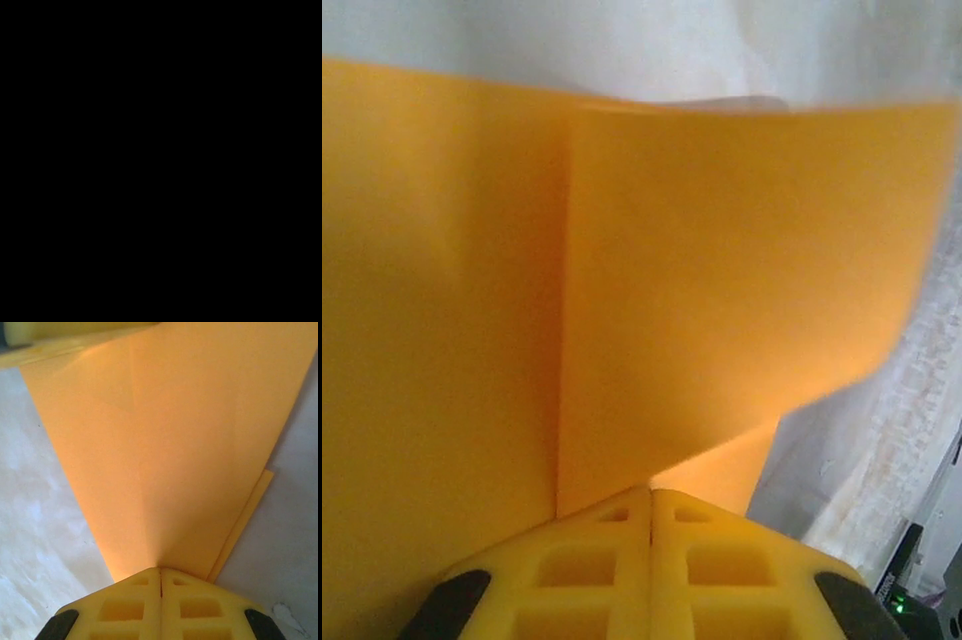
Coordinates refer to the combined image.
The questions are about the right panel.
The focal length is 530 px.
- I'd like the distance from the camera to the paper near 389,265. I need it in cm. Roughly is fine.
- 5 cm
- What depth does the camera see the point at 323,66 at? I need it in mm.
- 42 mm
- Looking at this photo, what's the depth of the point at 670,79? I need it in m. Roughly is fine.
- 0.07 m
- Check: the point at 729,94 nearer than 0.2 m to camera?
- yes
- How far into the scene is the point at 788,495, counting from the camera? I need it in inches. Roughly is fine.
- 6 in
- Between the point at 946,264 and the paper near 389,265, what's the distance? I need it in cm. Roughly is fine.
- 27 cm
